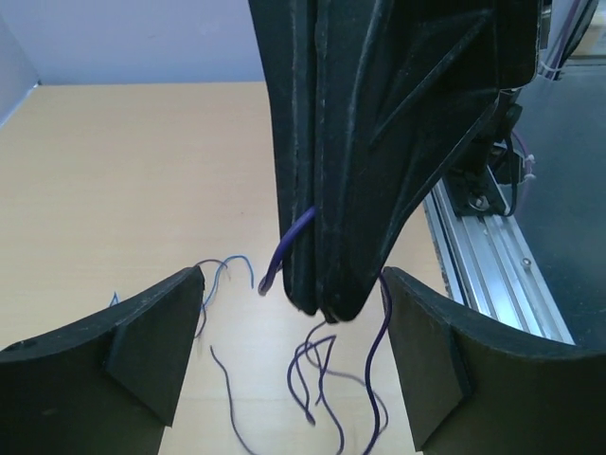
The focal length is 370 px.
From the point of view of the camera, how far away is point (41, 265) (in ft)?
1.51

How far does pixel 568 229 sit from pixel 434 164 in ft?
1.67

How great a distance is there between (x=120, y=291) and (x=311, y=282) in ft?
1.40

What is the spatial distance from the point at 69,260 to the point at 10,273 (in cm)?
6.8

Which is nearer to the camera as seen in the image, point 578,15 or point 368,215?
point 368,215

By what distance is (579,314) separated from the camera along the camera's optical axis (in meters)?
0.41

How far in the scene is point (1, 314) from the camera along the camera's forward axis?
0.42 metres

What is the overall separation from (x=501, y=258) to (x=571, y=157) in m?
0.26

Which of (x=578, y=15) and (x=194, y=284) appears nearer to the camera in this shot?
(x=194, y=284)

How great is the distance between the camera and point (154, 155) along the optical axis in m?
0.59

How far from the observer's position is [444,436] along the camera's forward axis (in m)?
0.09

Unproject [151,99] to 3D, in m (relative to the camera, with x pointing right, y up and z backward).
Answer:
(-0.295, 0.255, -0.702)

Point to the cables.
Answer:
(288,242)

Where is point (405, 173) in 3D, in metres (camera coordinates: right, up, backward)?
(0.023, 0.014, -0.086)

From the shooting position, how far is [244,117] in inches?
25.97

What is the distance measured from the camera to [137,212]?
515 millimetres

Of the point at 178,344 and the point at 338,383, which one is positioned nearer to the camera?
the point at 178,344

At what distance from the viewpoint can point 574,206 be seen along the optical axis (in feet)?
1.69
